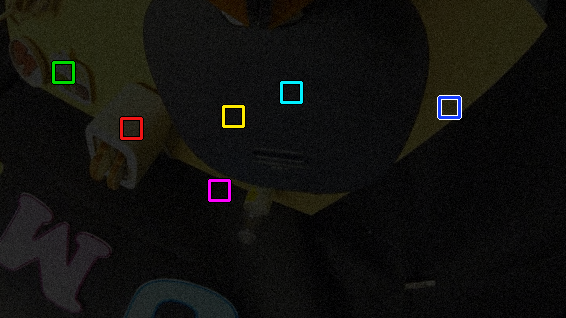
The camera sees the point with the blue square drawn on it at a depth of 14 inches.
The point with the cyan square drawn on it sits 7 inches from the camera.
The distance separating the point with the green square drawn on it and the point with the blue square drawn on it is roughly 34 inches.
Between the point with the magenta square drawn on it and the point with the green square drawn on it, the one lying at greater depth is the point with the magenta square drawn on it.
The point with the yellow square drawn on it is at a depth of 9 inches.
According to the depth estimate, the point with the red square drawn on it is 16 inches from the camera.
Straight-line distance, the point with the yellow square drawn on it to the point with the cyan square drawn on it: 2 inches.
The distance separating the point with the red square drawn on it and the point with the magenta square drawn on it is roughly 16 inches.
